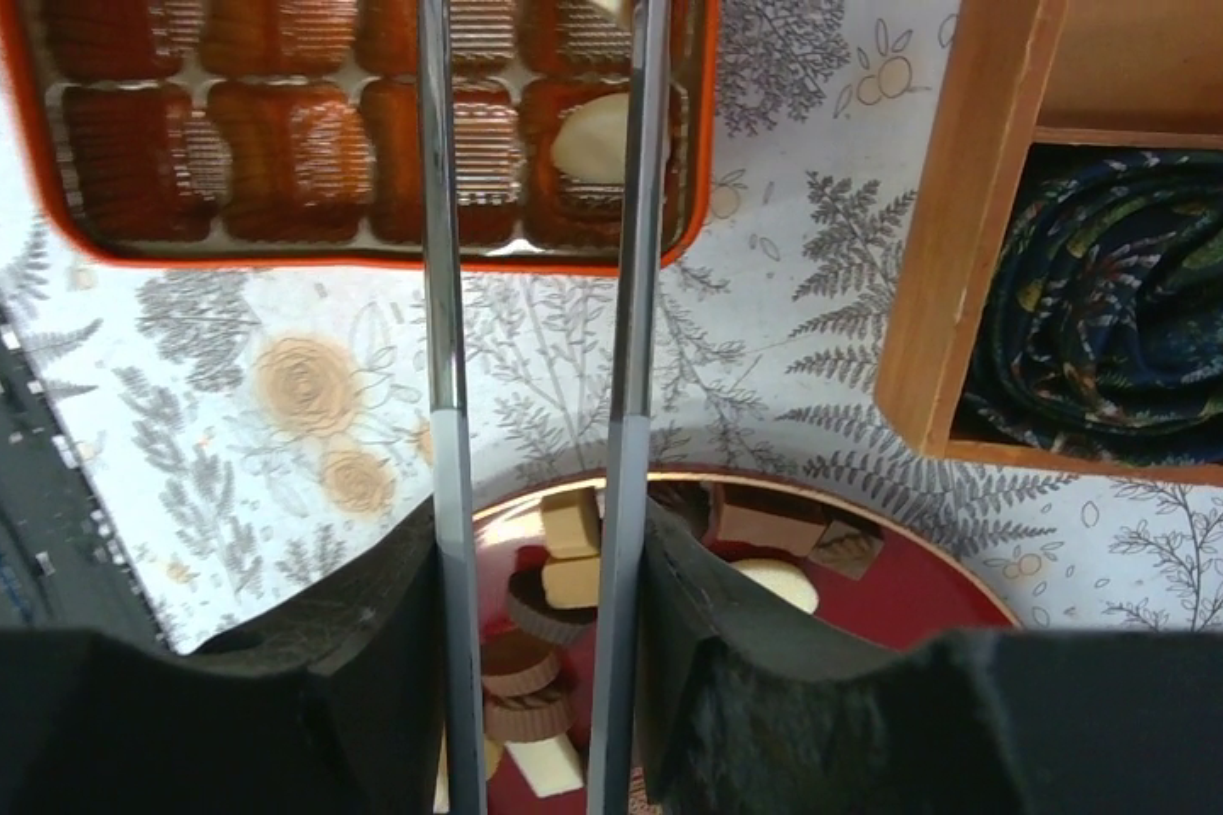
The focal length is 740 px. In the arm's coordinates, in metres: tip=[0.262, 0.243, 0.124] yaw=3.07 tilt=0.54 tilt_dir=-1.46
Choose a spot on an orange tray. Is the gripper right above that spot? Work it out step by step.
Orange tray: at (160, 131)
Where the gripper would land: (581, 354)
Offset right in the image ≈ -0.127 m
Offset up in the image ≈ 0.074 m
Image right, in the arm's axes = (cos(yaw), sin(yaw)) = (cos(3.07), sin(3.07)) = (-0.997, 0.072)
Image up, in the arm's axes = (-sin(yaw), cos(yaw)) = (-0.072, -0.997)
Move = offset right × image right + offset up × image up = -0.127 × (-0.997, 0.072) + 0.074 × (-0.072, -0.997) = (0.121, -0.083) m
New position = tip + move = (0.262, 0.243) + (0.121, -0.083) = (0.383, 0.160) m
Length of the move = √(0.121² + (-0.083)²) = 0.147 m
Lined up (within 0.02 m)? 0.147 ≥ 0.02, so no
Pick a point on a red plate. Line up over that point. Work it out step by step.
Red plate: at (916, 595)
Where the gripper would land: (581, 354)
Offset right in the image ≈ 0.127 m
Offset up in the image ≈ -0.090 m
Image right, in the arm's axes = (cos(yaw), sin(yaw)) = (cos(3.07), sin(3.07)) = (-0.997, 0.072)
Image up, in the arm's axes = (-sin(yaw), cos(yaw)) = (-0.072, -0.997)
Move = offset right × image right + offset up × image up = 0.127 × (-0.997, 0.072) + (-0.090) × (-0.072, -0.997) = (-0.120, 0.099) m
New position = tip + move = (0.262, 0.243) + (-0.120, 0.099) = (0.142, 0.342) m
Length of the move = √((-0.120)² + 0.099²) = 0.156 m
Lined up to begin with (within 0.02 m)? 0.156 ≥ 0.02, so no
